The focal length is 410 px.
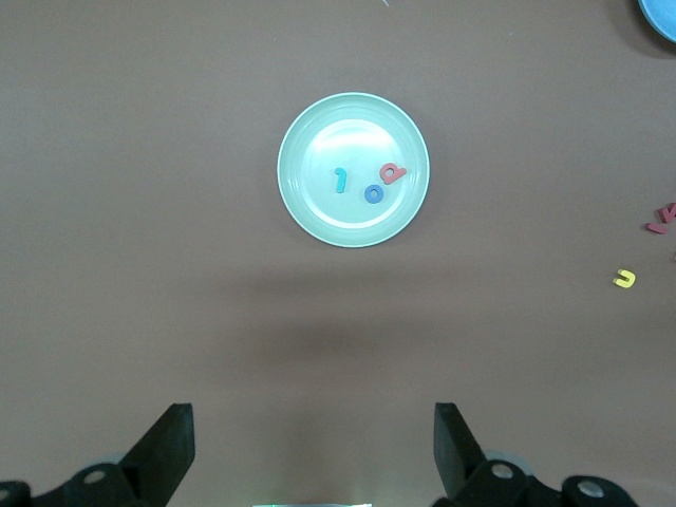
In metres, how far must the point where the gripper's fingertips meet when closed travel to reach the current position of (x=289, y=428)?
0.51

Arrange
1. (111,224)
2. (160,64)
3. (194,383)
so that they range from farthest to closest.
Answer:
(194,383) > (111,224) > (160,64)

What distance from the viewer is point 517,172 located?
21.94 inches

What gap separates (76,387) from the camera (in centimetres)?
61.8

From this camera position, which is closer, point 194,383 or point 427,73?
point 427,73

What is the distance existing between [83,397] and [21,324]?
5.55 inches

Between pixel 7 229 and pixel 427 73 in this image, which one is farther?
pixel 7 229

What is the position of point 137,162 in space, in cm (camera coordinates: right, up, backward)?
(-27.7, 13.1, -55.5)

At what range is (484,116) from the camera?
1.783 ft

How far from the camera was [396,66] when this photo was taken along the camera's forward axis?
0.53m

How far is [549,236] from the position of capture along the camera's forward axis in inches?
22.58

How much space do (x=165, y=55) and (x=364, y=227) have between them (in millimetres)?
345

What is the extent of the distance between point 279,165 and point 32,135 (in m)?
0.34

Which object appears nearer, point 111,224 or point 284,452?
point 111,224

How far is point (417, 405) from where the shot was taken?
0.62 meters

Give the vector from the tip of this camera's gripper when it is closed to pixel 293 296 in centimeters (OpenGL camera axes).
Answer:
(-5.9, 0.7, -42.6)

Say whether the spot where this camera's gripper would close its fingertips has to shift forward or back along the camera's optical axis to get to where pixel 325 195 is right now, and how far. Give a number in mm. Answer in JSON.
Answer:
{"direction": "forward", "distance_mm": 392}

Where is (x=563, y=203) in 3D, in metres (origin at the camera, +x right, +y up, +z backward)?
(0.309, 0.076, -0.565)

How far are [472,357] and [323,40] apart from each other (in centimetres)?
48.8

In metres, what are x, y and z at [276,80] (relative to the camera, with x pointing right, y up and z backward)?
(-0.085, 0.233, -0.535)

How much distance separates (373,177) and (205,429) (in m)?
0.46

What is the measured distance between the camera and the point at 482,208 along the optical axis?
56.6 centimetres

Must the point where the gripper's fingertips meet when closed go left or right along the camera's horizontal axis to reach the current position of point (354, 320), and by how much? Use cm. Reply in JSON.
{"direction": "right", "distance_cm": 2.9}

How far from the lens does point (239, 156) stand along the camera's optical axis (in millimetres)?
553

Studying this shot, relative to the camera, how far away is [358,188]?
55.5 centimetres

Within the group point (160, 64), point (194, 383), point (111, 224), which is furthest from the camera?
point (194, 383)

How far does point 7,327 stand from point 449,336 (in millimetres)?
652
